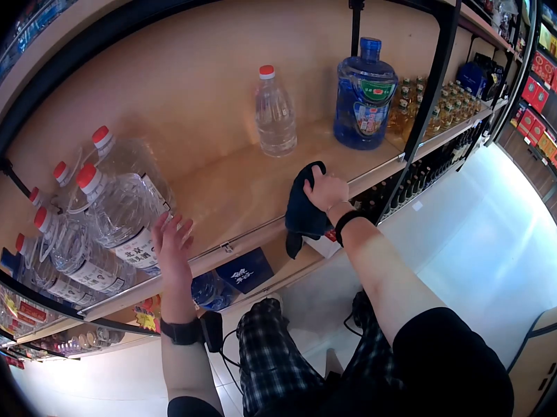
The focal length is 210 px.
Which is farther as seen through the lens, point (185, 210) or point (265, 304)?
point (265, 304)

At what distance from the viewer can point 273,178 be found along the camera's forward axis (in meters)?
0.60

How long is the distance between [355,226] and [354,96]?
0.37 metres

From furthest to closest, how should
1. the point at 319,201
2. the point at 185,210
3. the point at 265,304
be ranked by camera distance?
the point at 265,304, the point at 185,210, the point at 319,201

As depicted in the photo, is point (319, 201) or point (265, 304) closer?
point (319, 201)

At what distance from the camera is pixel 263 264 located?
81.3cm

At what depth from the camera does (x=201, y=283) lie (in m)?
0.71

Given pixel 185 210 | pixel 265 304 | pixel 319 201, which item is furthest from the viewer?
pixel 265 304

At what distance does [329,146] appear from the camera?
675 millimetres

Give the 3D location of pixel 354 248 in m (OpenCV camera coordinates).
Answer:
(0.123, 0.065, 0.327)

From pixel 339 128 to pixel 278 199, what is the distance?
31.2cm

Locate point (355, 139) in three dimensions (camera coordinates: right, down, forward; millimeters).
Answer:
(252, -228, 648)

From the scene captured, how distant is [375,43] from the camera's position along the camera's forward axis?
15.32 inches

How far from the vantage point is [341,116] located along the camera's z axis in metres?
0.59

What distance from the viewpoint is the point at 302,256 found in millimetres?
1010

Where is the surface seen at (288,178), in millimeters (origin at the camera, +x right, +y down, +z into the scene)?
(29, -85, 600)

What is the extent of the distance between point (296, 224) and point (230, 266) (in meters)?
0.32

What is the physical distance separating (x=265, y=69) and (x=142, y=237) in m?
0.46

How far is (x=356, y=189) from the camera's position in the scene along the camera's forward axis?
0.59m

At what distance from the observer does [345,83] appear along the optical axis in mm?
475

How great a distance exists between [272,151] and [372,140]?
13.39 inches

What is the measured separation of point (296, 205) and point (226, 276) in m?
0.42
